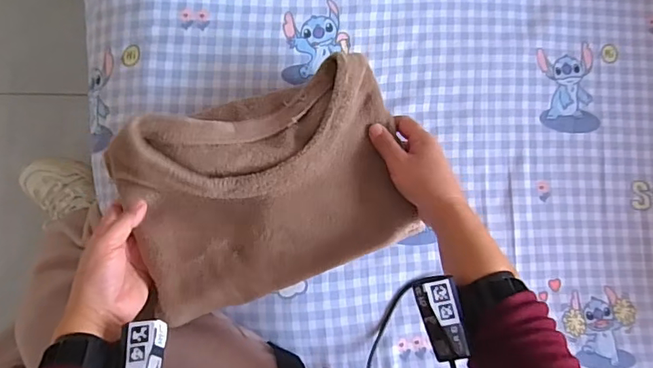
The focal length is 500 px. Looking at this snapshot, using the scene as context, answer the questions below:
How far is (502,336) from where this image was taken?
41.3cm

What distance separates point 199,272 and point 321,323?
0.165 m

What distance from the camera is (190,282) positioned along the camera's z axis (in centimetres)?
49.0

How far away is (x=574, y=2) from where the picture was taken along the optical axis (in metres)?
0.681

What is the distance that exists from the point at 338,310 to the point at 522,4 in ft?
1.543

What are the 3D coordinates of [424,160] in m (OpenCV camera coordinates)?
(0.096, -0.023, 0.490)

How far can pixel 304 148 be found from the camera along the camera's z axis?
49.5 cm

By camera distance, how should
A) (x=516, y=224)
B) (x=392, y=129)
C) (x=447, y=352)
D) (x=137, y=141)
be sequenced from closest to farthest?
(x=447, y=352)
(x=137, y=141)
(x=392, y=129)
(x=516, y=224)

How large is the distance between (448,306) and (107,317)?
0.298 m

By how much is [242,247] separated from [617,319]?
0.487m

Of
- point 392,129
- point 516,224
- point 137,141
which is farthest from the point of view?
point 516,224

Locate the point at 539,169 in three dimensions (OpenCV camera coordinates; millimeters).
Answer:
(273, -19, 640)

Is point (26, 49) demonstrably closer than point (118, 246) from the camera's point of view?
No

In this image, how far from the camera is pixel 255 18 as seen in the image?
604 millimetres

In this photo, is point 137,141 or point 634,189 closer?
point 137,141

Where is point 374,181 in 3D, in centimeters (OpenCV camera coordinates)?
(5.0, -0.2, 52.1)

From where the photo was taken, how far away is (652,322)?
63.9cm

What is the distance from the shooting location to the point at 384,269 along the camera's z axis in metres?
0.589

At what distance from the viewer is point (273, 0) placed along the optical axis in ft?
2.006

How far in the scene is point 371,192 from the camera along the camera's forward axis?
51.6cm

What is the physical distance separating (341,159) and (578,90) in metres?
0.368

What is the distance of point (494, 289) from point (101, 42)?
528 mm

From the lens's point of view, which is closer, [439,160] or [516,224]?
[439,160]
